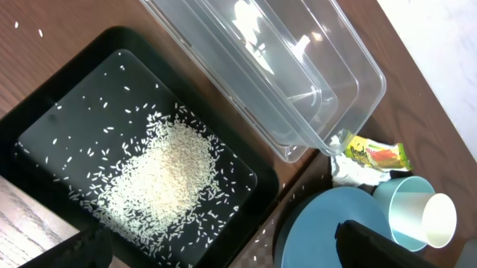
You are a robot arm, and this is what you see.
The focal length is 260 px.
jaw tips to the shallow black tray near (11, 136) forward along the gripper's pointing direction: 165 mm
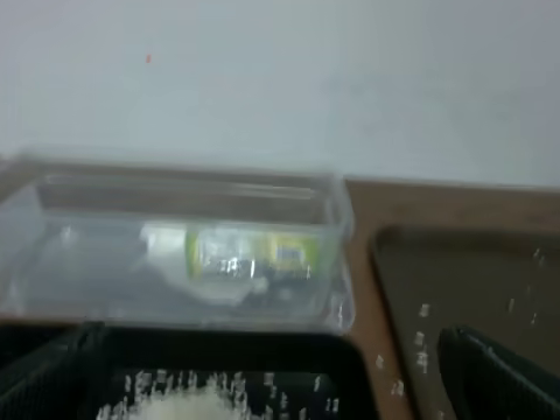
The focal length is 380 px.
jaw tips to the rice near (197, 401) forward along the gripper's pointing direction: 104 mm
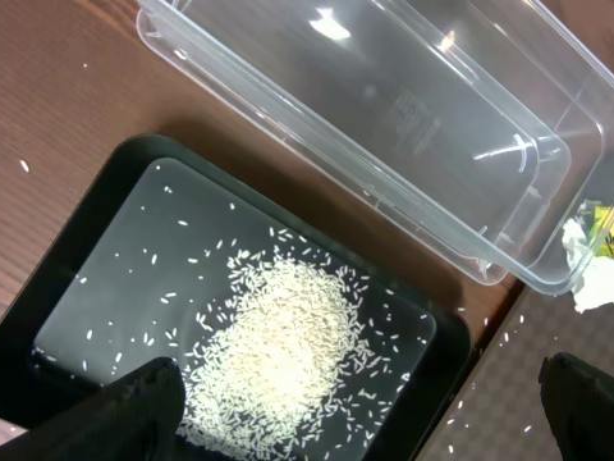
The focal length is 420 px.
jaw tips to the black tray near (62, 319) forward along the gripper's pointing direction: 146 mm
